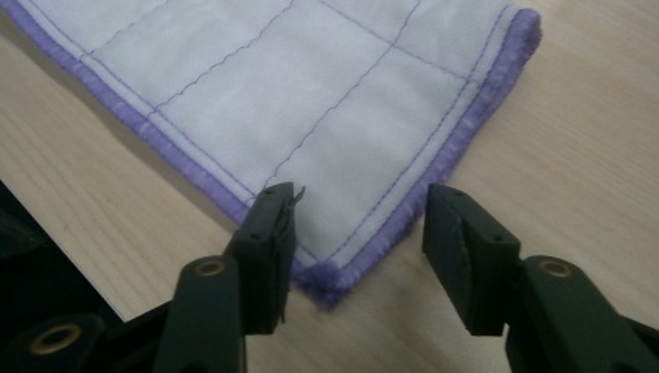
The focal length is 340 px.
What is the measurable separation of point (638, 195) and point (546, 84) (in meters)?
0.05

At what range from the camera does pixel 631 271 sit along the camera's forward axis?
11.1 centimetres

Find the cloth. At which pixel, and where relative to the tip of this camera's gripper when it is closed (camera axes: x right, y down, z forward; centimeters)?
(311, 101), offset (-1.6, -4.0, 2.3)

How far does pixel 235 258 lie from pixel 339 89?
0.09m

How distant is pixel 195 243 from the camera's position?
11.6cm

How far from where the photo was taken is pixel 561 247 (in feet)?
0.37

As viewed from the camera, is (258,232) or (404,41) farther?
(404,41)

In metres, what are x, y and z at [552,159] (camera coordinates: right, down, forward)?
(0.084, -0.010, 0.126)

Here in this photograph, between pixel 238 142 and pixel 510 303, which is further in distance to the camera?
pixel 238 142

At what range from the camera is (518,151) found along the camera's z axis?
0.418ft

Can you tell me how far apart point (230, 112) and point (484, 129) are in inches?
3.92

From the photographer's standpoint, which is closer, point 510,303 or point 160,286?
point 510,303

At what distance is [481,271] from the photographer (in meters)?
0.07

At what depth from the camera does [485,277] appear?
6.8 centimetres

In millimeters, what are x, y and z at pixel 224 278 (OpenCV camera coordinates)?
(-19, 17, 61)

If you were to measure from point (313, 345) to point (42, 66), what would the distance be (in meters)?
0.16

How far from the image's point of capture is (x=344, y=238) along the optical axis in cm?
11.4

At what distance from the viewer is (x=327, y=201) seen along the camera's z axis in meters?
0.11
